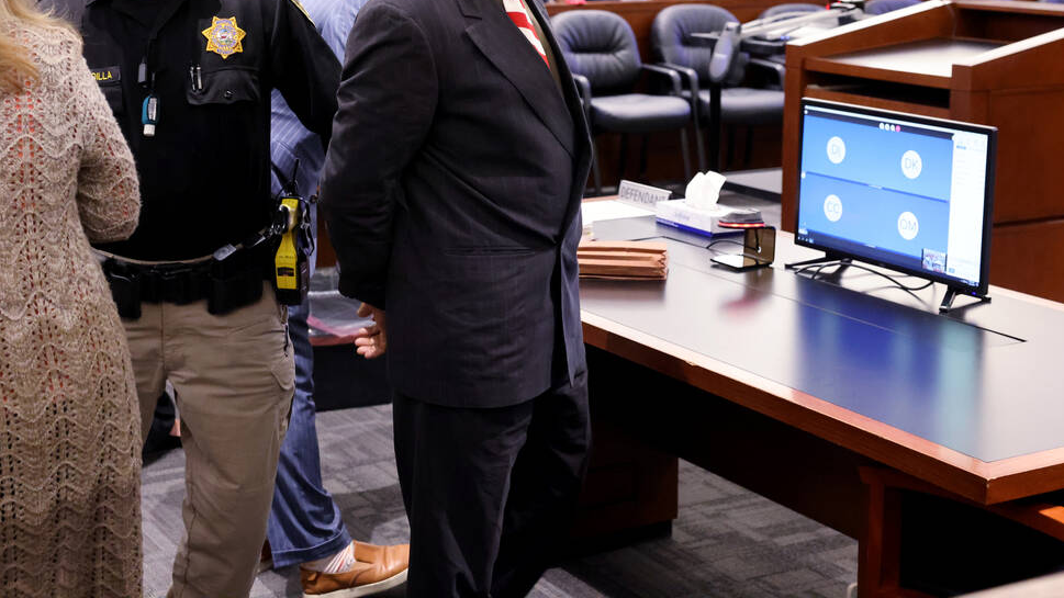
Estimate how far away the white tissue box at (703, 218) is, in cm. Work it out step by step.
Edges: (656, 222), (738, 232)
Physical size ≈ 18.2 cm
Size in pixels = √((738 − 656)² + (232 − 222)²) = 83 px
Focal length ≈ 1390 px
Distance = focal length × physical size ÷ size in pixels = 1390 × 18.2 ÷ 83 = 304.8 cm
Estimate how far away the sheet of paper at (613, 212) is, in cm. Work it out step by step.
Edges: (582, 220), (654, 208)
Physical size ≈ 17.1 cm
Size in pixels = √((654 − 582)² + (220 − 208)²) = 73 px
Distance = focal length × physical size ÷ size in pixels = 1390 × 17.1 ÷ 73 = 325.6 cm
